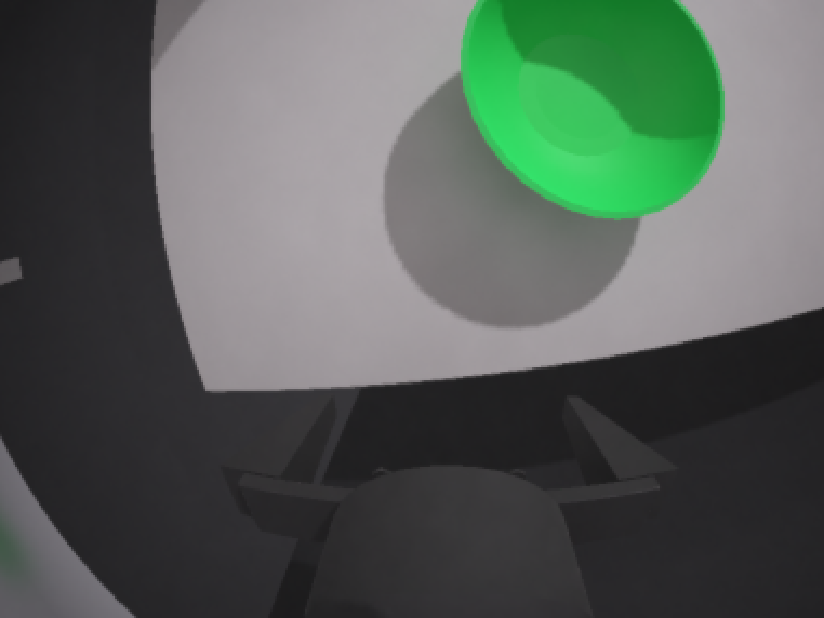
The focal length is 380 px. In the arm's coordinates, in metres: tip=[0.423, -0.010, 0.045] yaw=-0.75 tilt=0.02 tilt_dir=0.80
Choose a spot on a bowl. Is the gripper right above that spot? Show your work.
Bowl: at (593, 85)
Going straight down, the gripper lands at: (449, 358)
Error right in the image: about 0.072 m
Error up in the image: about 0.150 m
Image right, in the arm's axes = (cos(yaw), sin(yaw)) = (cos(-0.75), sin(-0.75)) = (0.732, -0.682)
Image up, in the arm's axes = (-sin(yaw), cos(yaw)) = (0.682, 0.732)
Move = error right * image right + error up * image up = 0.072 * (0.732, -0.682) + 0.150 * (0.682, 0.732) = (0.155, 0.061) m
Goal = tip + move = (0.423, -0.010) + (0.155, 0.061) = (0.578, 0.051) m
Length of the move = sqrt(0.155^2 + 0.061^2) = 0.167 m
Lined up (within 0.02 m)? 0.167 >= 0.02, so no
